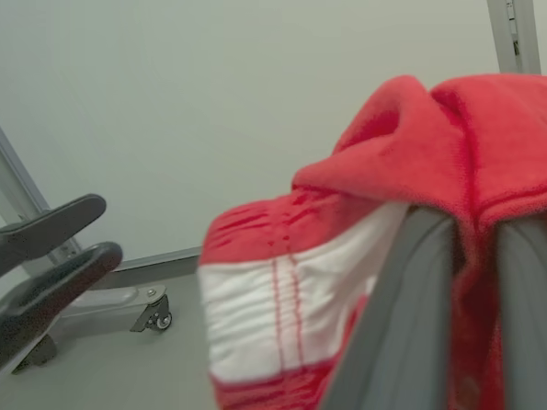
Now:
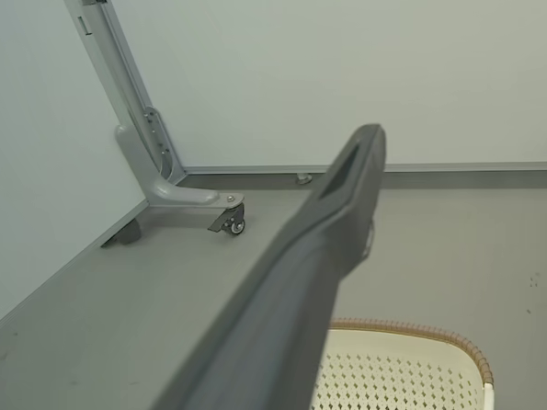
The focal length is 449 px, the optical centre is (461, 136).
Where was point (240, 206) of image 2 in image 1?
[163, 298]
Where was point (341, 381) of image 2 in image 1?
out of view
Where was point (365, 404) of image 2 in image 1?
out of view
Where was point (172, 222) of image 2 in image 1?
[90, 331]
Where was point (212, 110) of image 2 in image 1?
[118, 200]
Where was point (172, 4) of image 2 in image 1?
[55, 96]
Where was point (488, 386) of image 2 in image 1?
out of view
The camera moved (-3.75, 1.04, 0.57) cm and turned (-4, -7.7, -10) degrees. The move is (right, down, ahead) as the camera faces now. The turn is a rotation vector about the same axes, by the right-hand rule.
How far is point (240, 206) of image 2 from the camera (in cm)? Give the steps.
Match in image 1: (163, 298)
Lens distortion: too large to triangulate
Depth by eye ≈ 101.5 cm
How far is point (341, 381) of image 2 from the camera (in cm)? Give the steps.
Match in image 1: out of view, so can't triangulate
Depth by eye ≈ 59.0 cm
